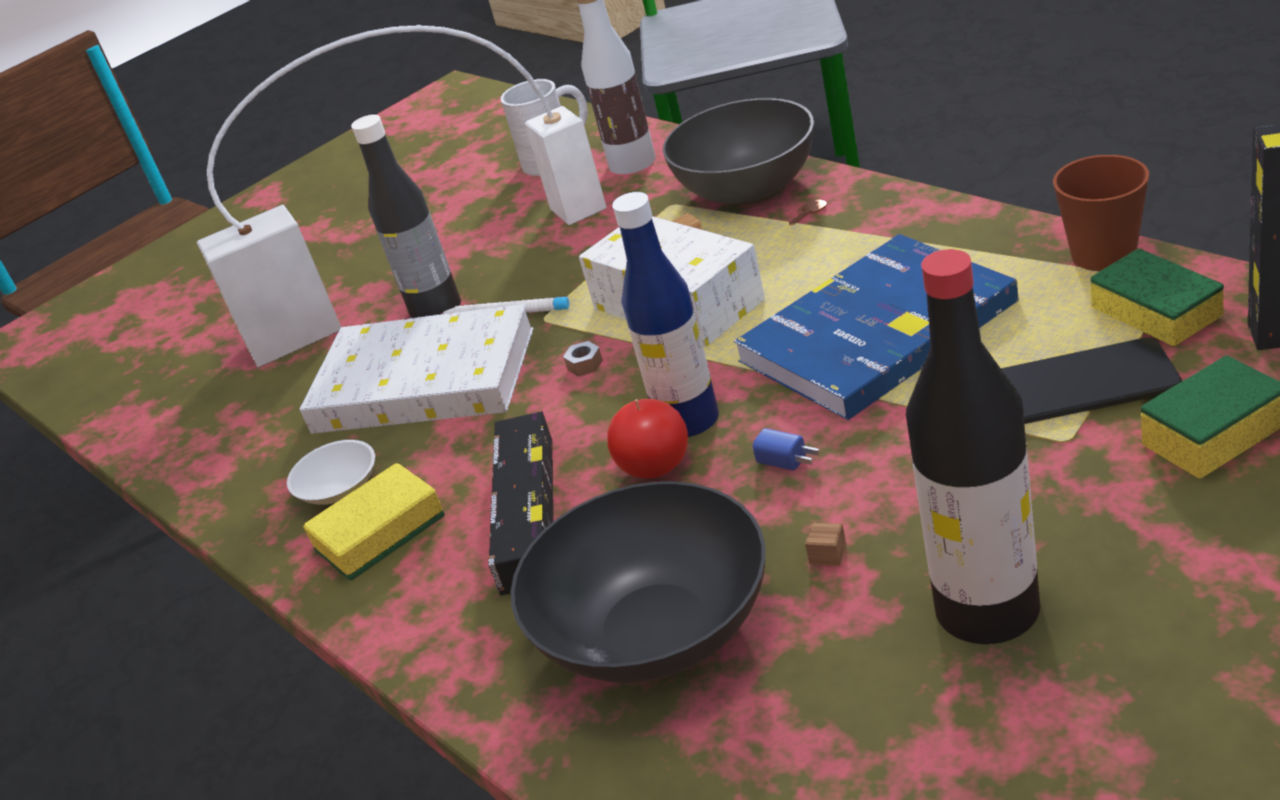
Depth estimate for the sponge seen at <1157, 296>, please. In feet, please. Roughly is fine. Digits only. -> 4
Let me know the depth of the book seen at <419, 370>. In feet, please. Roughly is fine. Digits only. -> 5
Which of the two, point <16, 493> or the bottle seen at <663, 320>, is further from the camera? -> point <16, 493>
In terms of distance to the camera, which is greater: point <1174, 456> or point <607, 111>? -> point <607, 111>
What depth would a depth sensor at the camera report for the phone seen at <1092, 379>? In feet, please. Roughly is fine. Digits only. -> 4
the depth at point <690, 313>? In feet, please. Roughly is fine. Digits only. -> 4
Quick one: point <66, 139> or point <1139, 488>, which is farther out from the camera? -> point <66, 139>
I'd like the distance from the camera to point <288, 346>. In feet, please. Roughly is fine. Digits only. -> 5
